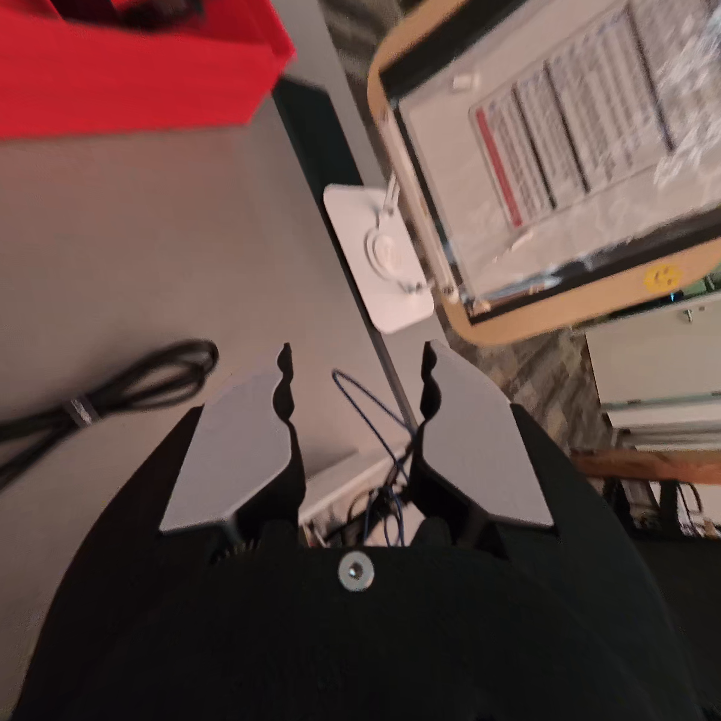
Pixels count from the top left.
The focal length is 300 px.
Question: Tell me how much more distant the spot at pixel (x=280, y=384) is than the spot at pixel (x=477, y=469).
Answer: 2.8 cm

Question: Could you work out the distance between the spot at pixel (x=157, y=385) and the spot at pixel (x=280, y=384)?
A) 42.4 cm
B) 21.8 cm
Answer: B

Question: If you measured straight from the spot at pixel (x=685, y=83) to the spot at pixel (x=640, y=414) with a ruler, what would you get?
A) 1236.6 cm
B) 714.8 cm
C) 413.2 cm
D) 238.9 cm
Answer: C

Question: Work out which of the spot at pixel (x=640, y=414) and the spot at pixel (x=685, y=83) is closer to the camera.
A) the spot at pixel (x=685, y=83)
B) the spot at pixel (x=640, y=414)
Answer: A

